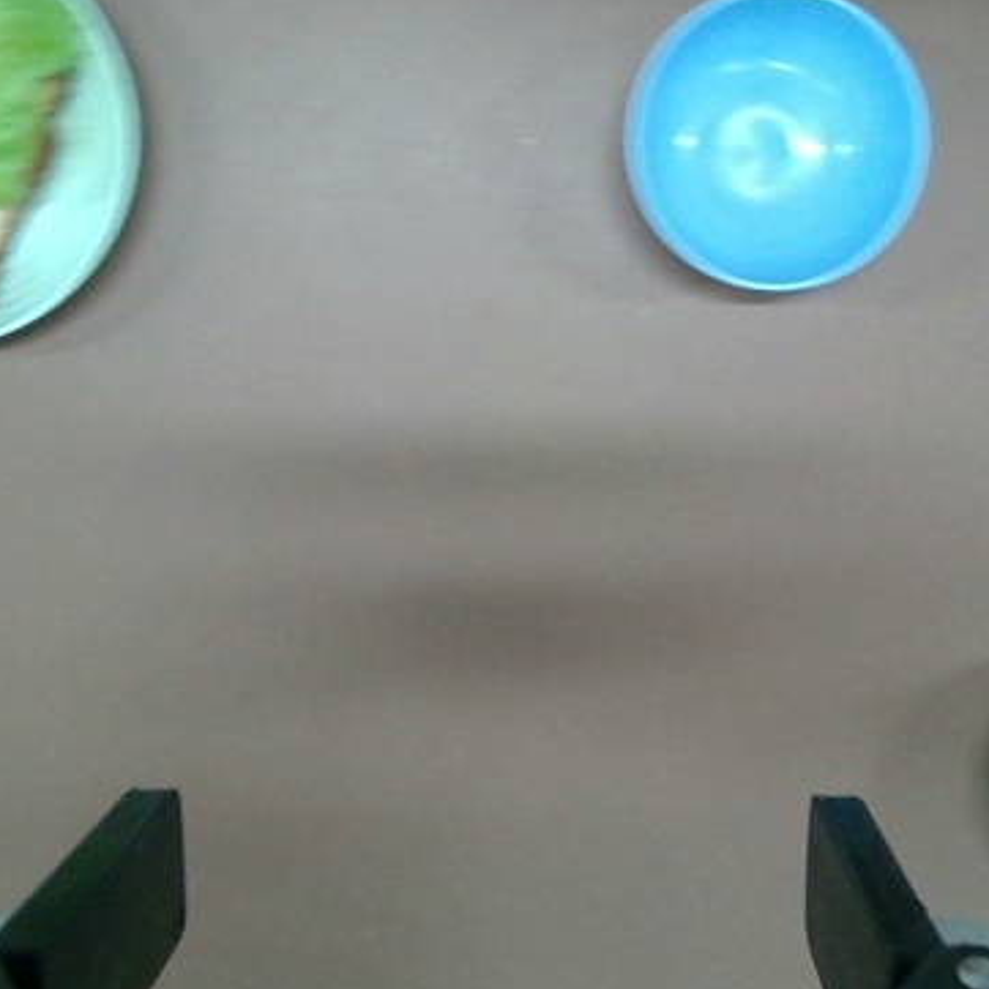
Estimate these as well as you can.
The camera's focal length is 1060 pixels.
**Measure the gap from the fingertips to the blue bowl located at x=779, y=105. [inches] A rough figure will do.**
17 inches

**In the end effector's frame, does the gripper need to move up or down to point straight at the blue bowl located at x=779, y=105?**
up

